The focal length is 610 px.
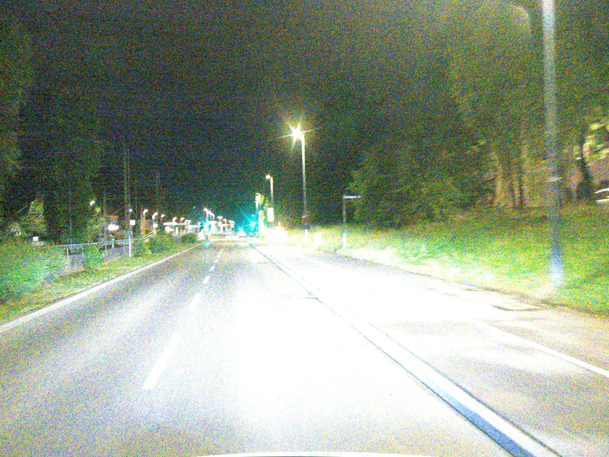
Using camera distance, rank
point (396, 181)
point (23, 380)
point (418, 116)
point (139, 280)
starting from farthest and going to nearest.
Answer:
point (396, 181) → point (418, 116) → point (139, 280) → point (23, 380)

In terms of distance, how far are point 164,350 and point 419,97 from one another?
2965 cm

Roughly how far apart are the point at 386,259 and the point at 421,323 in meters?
12.5

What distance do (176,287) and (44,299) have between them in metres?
4.40

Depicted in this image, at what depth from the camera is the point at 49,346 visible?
29.4ft

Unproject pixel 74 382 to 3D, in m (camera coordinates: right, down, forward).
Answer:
(-2.50, 1.60, 6.62)

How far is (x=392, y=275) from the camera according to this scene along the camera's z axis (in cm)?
1820

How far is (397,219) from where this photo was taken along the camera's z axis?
132 feet

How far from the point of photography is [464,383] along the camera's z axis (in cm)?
578

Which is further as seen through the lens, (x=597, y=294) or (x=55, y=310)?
(x=55, y=310)

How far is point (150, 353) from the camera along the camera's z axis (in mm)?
8160

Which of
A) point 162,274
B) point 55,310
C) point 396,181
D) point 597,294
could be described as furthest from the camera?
point 396,181

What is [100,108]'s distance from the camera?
77.3ft

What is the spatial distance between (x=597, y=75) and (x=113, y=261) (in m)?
21.0

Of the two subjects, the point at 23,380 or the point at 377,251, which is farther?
the point at 377,251

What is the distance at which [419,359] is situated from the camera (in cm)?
705

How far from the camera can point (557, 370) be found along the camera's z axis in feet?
20.5

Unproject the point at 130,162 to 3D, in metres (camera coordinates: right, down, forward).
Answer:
(-10.17, -3.66, 35.61)

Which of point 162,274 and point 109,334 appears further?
point 162,274

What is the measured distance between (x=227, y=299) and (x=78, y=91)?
43.1 ft

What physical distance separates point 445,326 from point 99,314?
6882mm

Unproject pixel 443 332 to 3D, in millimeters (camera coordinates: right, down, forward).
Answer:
(1930, 1381, 8605)

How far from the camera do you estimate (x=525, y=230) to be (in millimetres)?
18425
